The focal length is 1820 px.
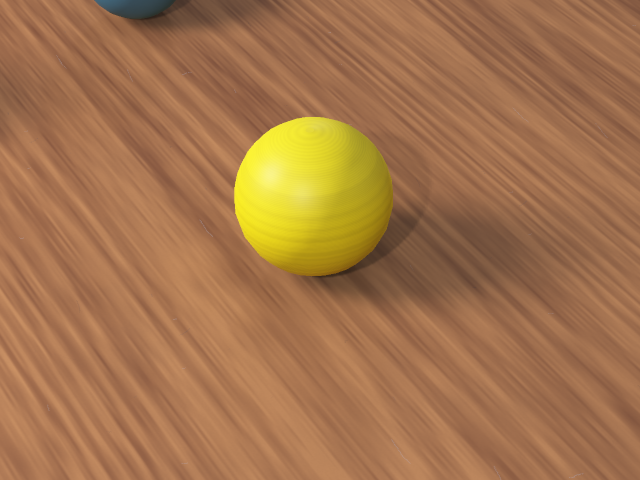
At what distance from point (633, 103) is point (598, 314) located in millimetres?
161

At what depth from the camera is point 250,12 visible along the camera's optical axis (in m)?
0.957

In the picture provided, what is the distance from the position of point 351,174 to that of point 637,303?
130 millimetres

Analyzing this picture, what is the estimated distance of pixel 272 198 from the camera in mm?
736

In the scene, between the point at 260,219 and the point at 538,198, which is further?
the point at 538,198

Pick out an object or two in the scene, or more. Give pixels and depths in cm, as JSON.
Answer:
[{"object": "ball", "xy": [313, 196], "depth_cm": 73.2}]

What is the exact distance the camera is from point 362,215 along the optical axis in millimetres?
740

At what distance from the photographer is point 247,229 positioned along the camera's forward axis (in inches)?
29.61

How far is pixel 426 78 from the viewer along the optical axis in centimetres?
89.8

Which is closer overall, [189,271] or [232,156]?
[189,271]

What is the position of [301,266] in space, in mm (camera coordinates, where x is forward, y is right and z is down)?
(750, -8, 11)

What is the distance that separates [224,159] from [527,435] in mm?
229

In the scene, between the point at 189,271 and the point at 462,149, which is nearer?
the point at 189,271

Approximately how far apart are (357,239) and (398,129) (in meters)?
0.132

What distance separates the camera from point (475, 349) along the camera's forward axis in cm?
73.4

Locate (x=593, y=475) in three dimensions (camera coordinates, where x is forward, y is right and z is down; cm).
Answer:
(67.4, 10.1, 8.7)

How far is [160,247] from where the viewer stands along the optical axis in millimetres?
798

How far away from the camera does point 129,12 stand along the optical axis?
0.936m
